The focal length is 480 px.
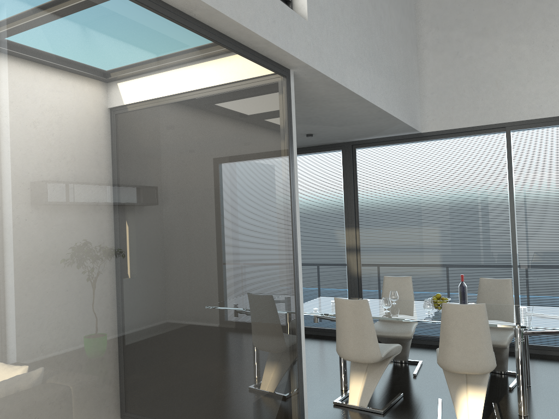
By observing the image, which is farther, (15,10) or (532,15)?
(532,15)

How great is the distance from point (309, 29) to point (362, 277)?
4.06 metres

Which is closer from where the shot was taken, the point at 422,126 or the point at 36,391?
the point at 36,391

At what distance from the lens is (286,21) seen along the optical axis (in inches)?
119

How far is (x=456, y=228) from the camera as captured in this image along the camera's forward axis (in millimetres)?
6016

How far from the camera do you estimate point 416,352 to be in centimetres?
584

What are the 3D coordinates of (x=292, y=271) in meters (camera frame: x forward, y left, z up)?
(3.26, -0.09, -0.42)

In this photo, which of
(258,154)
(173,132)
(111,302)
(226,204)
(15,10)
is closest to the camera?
(15,10)

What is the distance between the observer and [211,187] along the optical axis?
2.52 metres

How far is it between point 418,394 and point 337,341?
0.94 meters

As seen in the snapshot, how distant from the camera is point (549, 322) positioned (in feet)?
12.9

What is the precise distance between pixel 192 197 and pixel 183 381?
87 cm

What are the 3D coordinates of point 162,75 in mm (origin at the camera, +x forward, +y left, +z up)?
(2229, 539, 617)

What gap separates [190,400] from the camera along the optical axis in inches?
90.4

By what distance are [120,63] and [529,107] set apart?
16.7ft

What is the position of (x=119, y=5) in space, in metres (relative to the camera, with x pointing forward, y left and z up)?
(2.02, 0.67, 0.85)

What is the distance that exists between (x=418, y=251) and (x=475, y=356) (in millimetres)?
2588

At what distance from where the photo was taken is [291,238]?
3.27 m

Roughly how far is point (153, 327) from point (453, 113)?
5.05m

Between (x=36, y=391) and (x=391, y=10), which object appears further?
(x=391, y=10)

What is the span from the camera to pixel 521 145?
5642 mm

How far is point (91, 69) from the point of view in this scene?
1882mm

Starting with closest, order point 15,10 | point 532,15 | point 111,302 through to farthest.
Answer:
point 15,10 < point 111,302 < point 532,15
